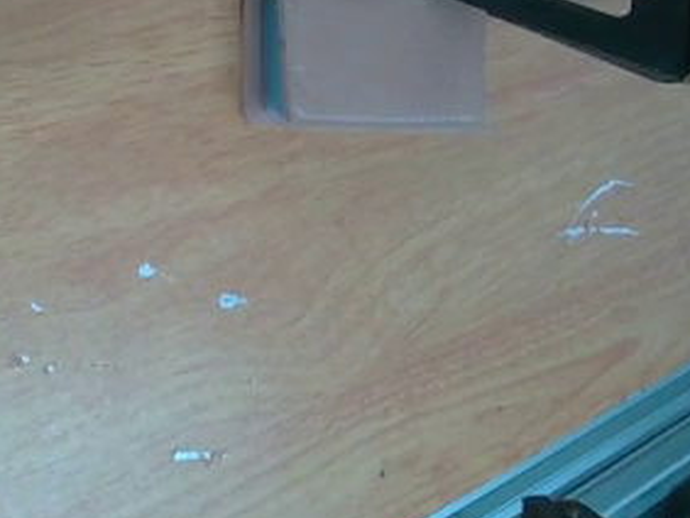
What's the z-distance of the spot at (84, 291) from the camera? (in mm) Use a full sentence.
The spot at (84, 291) appears at a camera distance of 247 mm.
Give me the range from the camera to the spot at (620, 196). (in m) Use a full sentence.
The z-distance from the camera to the spot at (620, 196) is 0.398 m.
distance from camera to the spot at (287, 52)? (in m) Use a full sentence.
The depth of the spot at (287, 52) is 0.267 m.
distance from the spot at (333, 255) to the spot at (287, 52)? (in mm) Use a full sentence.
The actual distance between the spot at (333, 255) and the spot at (287, 52) is close to 68 mm.
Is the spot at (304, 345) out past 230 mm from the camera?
yes
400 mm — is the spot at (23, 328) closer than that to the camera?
yes
